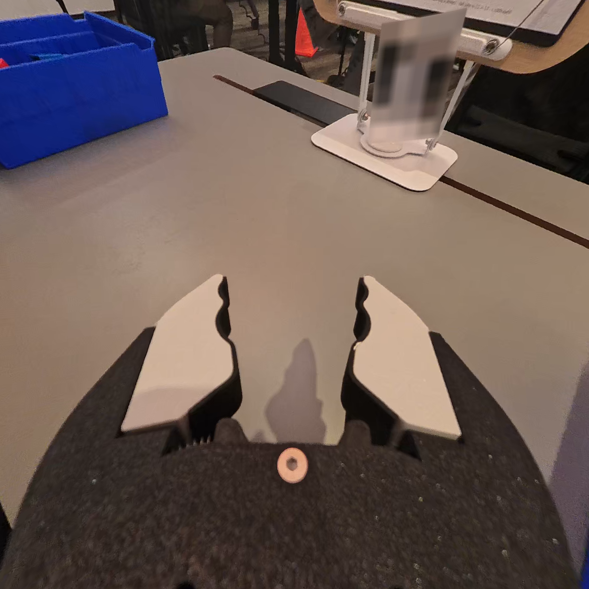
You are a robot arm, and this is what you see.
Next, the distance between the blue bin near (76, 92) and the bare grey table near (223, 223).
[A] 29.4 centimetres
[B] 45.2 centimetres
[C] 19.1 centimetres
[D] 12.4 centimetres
A
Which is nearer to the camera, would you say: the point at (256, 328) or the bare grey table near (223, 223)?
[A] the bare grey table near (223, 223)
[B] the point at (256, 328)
B
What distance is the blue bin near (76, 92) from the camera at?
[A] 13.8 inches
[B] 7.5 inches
A
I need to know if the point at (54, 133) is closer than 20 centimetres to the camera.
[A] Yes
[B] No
B
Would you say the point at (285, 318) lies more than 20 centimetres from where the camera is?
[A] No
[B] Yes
B
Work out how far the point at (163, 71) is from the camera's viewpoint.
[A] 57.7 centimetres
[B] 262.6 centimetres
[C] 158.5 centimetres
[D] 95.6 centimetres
A
